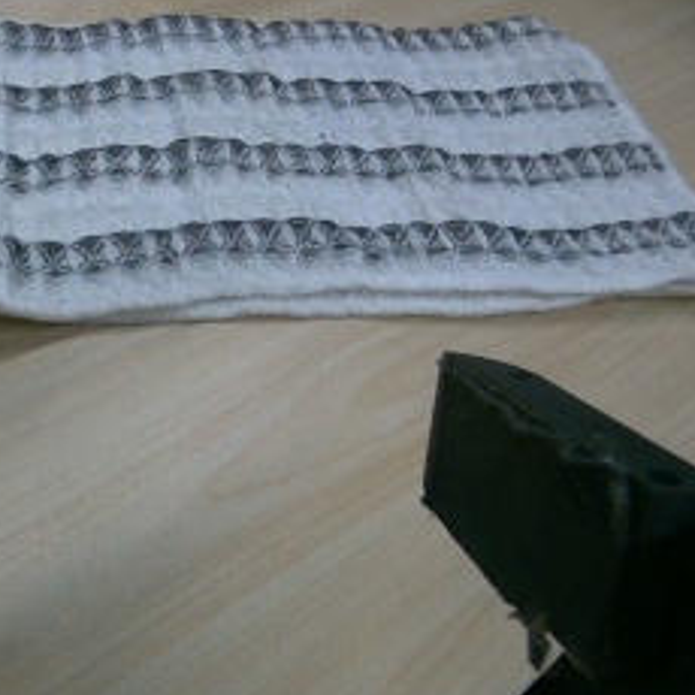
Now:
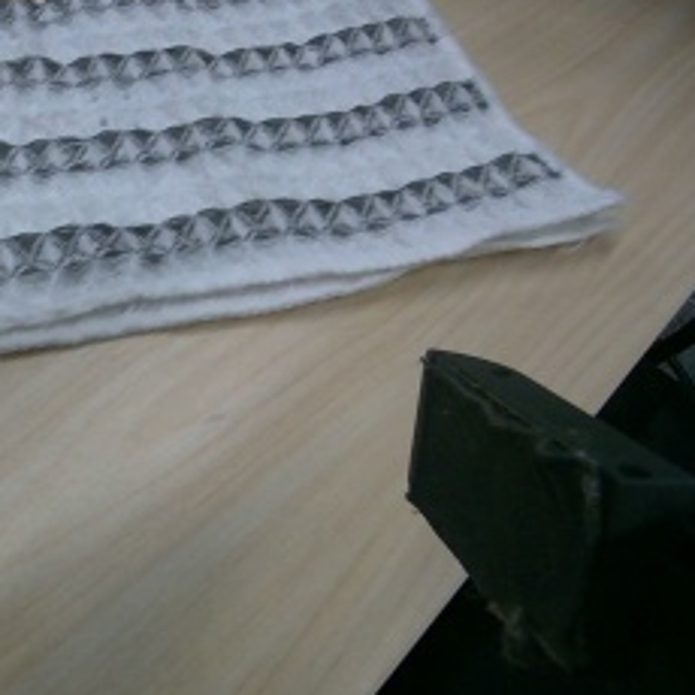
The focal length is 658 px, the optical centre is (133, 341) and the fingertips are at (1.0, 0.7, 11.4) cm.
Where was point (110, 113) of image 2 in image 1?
[327, 129]
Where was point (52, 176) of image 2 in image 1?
[281, 175]
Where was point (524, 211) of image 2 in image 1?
out of view
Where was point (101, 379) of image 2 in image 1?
[328, 349]
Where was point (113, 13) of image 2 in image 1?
[326, 44]
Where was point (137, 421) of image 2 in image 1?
[360, 388]
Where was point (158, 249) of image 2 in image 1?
[377, 249]
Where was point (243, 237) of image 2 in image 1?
[450, 249]
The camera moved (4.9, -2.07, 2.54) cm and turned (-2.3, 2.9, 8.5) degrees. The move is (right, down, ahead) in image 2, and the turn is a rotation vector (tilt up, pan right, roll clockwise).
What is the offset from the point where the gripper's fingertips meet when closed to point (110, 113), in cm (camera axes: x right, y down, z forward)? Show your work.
Match in image 1: (327, 129)
Lens distortion: small
With the camera's turn undone = (327, 129) rotated by (2.3, -2.9, -8.5) degrees = (259, 78)
Shift in x = 259 - 110 = 149 px
Pixels from centre = 259 - 133 = 126 px
Depth = (focal length × move right - pixels from centre × move ahead) / shift = (658 × 4.9 - 126 × 2.54) / 149 = (3224.2 - 320.04) / 149 = 2904.16 / 149 = 19.5 cm
Right of the camera = (x - centre x) × depth / focal length = (110 - 133) × 19.5 / 658 = -0.7 cm
Down from the camera = (y - centre y) × depth / focal length = (113 - 341) × 19.5 / 658 = -6.8 cm
Offset = (right, down, depth) - fingertips = (-0.7, -6.8, 19.5) - (1.0, 0.7, 11.4) = (-1.7, -7.5, 8.1) cm
Between the fingers? no
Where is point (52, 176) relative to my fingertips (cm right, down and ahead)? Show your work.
Match in image 1: (281, 175)
Lens distortion: small
With the camera's turn undone = (281, 175) rotated by (2.3, -2.9, -8.5) degrees = (220, 131)
Shift in x = 220 - 52 = 168 px
Pixels from centre = 220 - 133 = 87 px
Depth = (focal length × move right - pixels from centre × move ahead) / shift = (658 × 4.9 - 87 × 2.54) / 168 = (3224.2 - 220.98) / 168 = 3003.22 / 168 = 17.9 cm
Right of the camera = (x - centre x) × depth / focal length = (52 - 133) × 17.9 / 658 = -2.2 cm
Down from the camera = (y - centre y) × depth / focal length = (176 - 341) × 17.9 / 658 = -4.5 cm
Offset = (right, down, depth) - fingertips = (-2.2, -4.5, 17.9) - (1.0, 0.7, 11.4) = (-3.2, -5.2, 6.5) cm
Between the fingers? no
